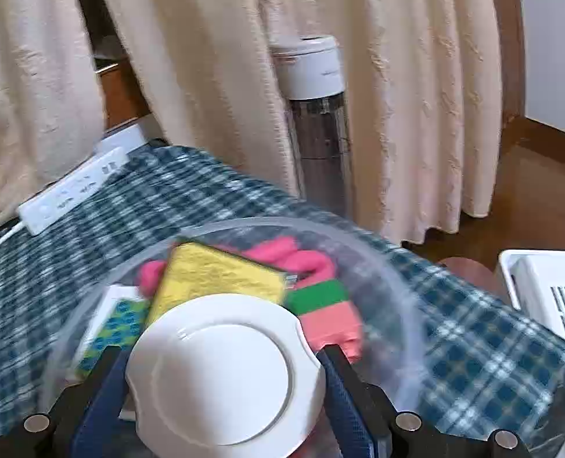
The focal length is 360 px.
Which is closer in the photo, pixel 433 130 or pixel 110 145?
pixel 110 145

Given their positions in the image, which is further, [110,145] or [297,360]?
[110,145]

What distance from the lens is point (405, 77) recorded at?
0.866 meters

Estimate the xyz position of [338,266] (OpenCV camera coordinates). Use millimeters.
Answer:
(35, 23, 223)

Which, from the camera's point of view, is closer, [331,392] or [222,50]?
[331,392]

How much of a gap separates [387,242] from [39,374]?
0.294 metres

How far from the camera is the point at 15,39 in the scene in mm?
303

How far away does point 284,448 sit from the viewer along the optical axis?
0.301 ft

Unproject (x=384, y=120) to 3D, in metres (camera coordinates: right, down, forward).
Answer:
(0.243, -0.253, 0.792)

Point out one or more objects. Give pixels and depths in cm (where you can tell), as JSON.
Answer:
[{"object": "clear bowl", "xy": [409, 308]}, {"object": "white lid", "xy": [226, 384], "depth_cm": 10.3}]

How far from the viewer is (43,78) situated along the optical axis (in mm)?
341

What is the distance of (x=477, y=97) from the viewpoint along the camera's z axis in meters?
1.047

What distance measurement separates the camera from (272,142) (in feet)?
1.872

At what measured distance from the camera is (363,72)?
0.745m

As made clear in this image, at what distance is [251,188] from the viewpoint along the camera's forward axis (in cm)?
37.8

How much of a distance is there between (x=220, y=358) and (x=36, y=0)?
473mm

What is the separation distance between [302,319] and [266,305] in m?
0.069

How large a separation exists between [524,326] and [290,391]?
0.554 feet
